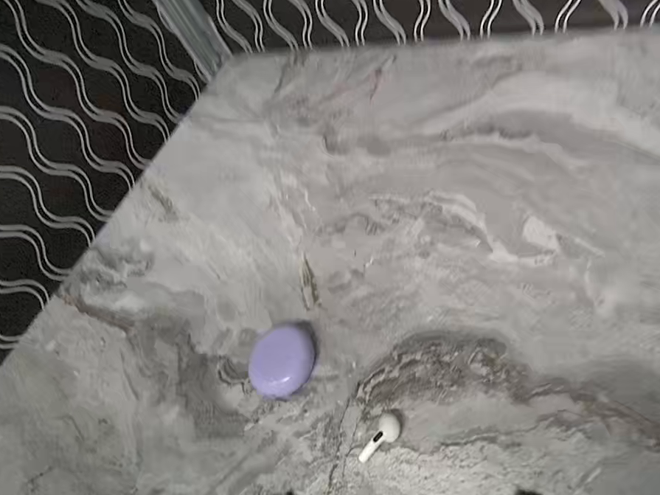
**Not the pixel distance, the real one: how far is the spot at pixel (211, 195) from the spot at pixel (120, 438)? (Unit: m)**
Close to 0.232 m.

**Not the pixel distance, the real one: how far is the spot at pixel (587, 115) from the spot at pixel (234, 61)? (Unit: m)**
Close to 0.472 m.

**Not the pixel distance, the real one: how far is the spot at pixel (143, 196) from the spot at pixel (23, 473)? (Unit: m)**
Close to 0.273 m.

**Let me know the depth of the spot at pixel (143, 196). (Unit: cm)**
Roughly 58.9 cm from the viewpoint.

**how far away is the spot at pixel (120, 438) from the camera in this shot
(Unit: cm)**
Roughly 40.9 cm from the viewpoint.

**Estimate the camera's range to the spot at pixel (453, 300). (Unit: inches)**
The camera is 13.7 in from the spot at pixel (453, 300).

